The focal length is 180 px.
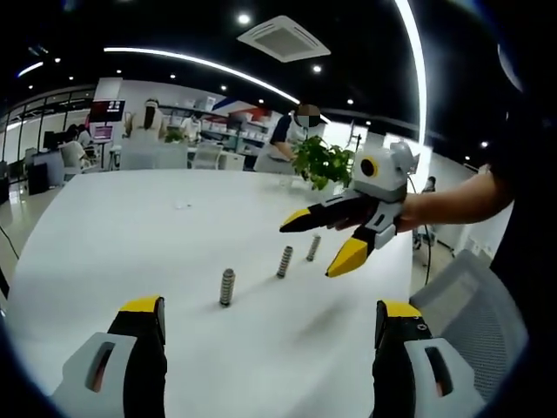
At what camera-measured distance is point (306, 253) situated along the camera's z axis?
0.394 meters

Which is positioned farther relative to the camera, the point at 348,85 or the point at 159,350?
the point at 348,85

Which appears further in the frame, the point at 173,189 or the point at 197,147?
the point at 197,147

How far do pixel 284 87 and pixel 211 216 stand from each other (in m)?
5.104

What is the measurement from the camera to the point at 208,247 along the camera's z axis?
1.084 feet

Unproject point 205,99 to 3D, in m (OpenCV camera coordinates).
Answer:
(-1.914, -3.145, 4.030)

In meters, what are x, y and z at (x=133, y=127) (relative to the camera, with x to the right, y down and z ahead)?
(-1.692, -1.042, 1.508)

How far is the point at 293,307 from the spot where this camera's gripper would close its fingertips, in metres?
0.144

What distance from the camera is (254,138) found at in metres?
4.950

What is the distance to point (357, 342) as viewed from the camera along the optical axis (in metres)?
0.186

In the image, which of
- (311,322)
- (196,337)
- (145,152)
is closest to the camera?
(196,337)

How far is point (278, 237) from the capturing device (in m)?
0.443

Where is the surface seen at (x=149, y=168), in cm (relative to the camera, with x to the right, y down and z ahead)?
(-75.8, -28.0, 88.6)

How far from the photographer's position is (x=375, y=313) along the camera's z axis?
0.242 metres

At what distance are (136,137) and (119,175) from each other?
148.8 cm

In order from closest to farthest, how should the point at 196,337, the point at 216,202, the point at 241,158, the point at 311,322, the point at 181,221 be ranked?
1. the point at 196,337
2. the point at 311,322
3. the point at 181,221
4. the point at 216,202
5. the point at 241,158

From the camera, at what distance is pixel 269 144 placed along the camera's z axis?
1593mm

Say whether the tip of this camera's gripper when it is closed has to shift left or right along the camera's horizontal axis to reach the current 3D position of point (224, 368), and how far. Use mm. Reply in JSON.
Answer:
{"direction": "left", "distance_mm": 54}

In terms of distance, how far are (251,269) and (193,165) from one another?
2.857 metres

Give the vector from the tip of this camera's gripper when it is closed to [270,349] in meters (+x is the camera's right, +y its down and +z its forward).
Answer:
(-0.010, 0.091, 0.051)

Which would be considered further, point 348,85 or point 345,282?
point 348,85

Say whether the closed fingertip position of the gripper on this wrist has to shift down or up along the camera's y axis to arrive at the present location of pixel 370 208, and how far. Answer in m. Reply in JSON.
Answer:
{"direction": "up", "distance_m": 0.068}

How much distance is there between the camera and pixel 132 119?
1477mm

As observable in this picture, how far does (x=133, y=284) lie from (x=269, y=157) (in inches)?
61.65

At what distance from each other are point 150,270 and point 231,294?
5.32 inches

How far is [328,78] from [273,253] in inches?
176.18

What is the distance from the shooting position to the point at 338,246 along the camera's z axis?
46.9 centimetres
